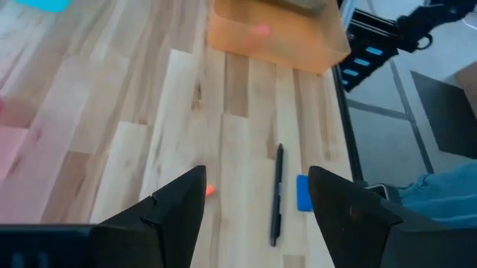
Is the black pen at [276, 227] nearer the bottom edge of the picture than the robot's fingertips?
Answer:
yes
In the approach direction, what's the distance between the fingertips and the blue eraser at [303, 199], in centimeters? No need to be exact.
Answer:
20
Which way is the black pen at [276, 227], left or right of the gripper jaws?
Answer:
right
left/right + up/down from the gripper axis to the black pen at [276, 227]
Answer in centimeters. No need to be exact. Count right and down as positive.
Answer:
(4, 16)
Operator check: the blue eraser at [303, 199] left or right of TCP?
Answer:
right
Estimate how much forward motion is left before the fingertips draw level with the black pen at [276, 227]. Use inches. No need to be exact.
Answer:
6
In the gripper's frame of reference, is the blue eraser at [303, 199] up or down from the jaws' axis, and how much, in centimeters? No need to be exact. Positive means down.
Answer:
15
